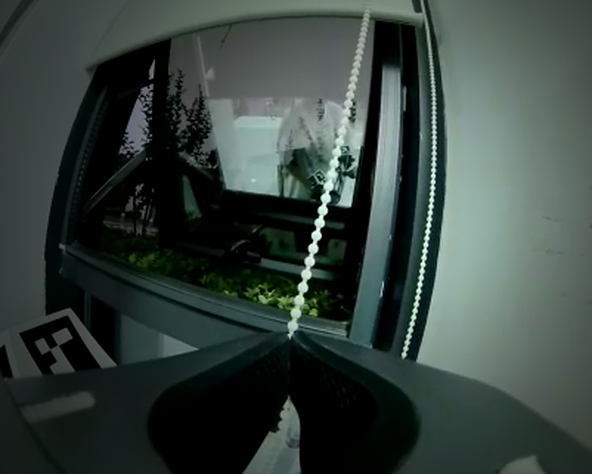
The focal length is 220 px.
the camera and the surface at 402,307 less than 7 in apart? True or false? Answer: False
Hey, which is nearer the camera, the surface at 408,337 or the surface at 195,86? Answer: The surface at 408,337
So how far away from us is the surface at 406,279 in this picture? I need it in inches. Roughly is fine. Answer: 9 in
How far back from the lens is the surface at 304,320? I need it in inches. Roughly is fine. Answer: 12 in
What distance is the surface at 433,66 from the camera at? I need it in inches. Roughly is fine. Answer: 9 in
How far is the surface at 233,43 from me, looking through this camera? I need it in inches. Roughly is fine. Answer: 19 in
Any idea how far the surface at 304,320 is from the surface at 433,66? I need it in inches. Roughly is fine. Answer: 16 in
